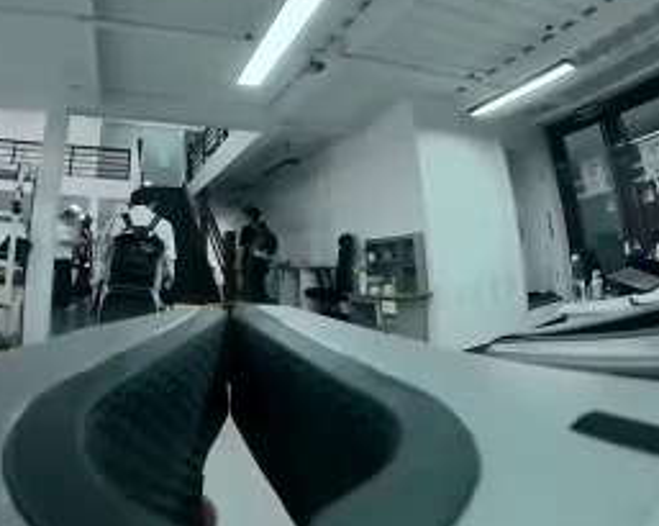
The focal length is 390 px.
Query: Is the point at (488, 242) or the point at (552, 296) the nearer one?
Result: point at (488, 242)
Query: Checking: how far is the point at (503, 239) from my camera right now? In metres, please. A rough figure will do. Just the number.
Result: 4.7
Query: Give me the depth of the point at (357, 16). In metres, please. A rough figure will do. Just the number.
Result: 2.6
